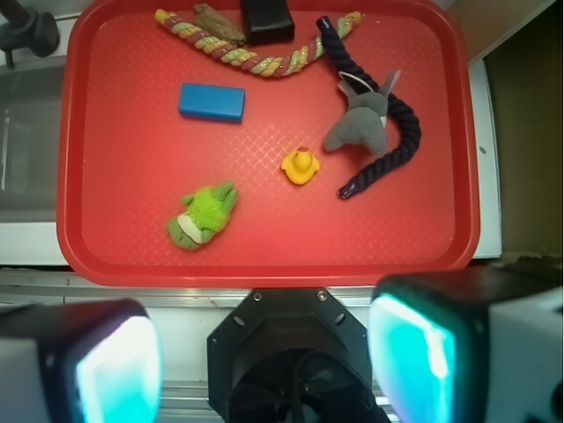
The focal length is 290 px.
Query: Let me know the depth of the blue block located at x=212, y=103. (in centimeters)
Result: 27.2 centimeters.
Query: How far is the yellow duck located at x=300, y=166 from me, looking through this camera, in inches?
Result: 10.4 inches.
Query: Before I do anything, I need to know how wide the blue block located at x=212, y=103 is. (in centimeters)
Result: 3.2 centimeters.
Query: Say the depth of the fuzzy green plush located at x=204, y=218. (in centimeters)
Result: 24.8 centimeters.
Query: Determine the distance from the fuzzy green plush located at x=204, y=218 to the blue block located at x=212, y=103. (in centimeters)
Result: 11.0 centimeters.
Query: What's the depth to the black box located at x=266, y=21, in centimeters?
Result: 27.2 centimeters.
